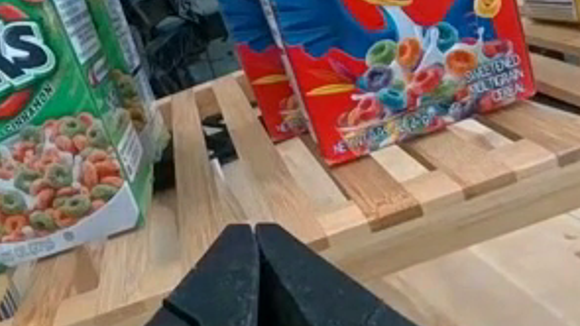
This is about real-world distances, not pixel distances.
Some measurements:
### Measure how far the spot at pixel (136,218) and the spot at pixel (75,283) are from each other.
Around 3.4 cm.

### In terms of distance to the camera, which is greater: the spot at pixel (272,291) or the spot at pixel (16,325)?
The spot at pixel (16,325) is further.

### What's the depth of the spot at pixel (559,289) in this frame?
39.7 cm, roughly.

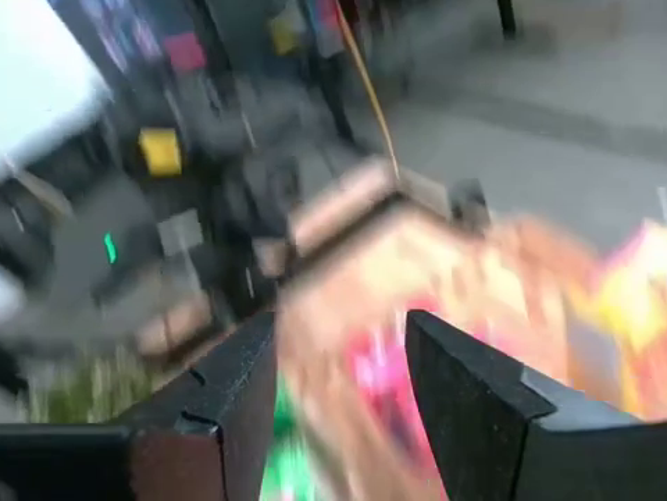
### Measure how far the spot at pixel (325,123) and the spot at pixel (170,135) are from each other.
Around 306.0 cm.

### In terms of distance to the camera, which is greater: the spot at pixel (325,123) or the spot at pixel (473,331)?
The spot at pixel (325,123) is further.

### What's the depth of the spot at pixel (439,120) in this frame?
289.9 cm, roughly.

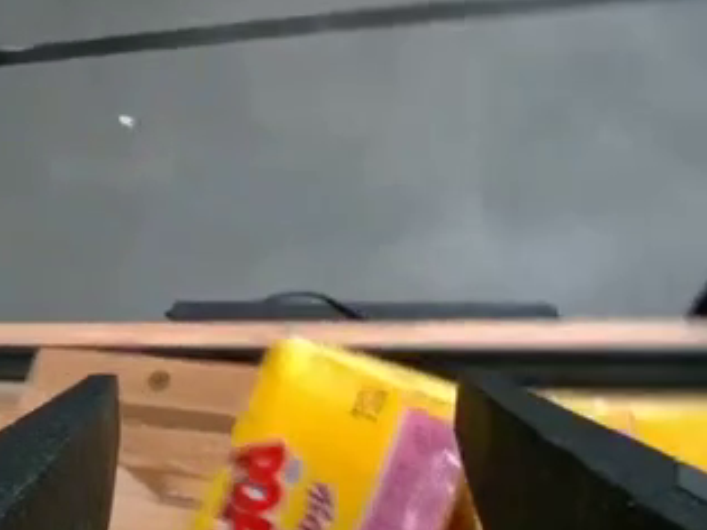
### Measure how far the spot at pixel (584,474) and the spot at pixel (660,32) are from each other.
Around 186.0 cm.

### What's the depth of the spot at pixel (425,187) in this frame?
156.5 cm, roughly.

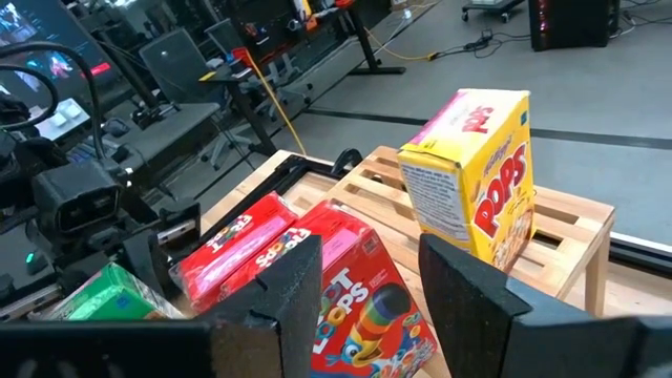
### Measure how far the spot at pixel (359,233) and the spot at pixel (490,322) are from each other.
Around 9.4 cm.

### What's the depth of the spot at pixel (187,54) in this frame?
305.6 cm, roughly.

